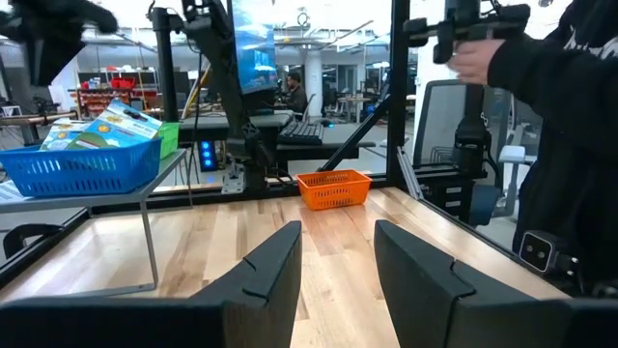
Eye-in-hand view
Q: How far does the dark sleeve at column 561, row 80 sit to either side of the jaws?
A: Looks like 11.7 in right.
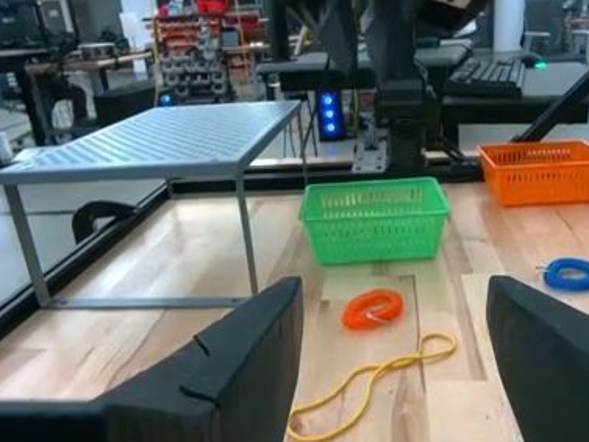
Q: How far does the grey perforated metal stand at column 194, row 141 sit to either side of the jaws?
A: Looks like 6.5 in left.
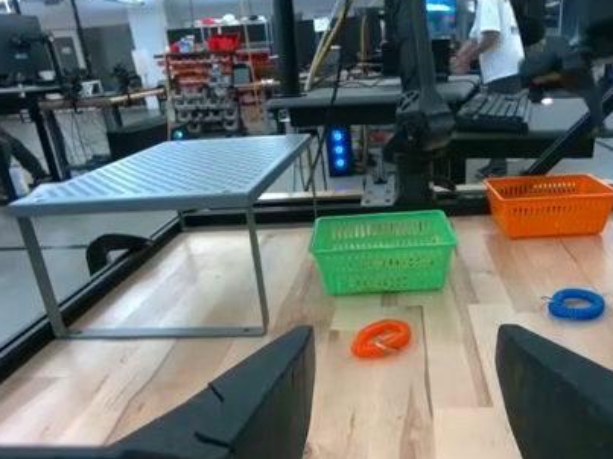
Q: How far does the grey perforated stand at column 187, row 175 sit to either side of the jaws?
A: Looks like 7.2 in left.
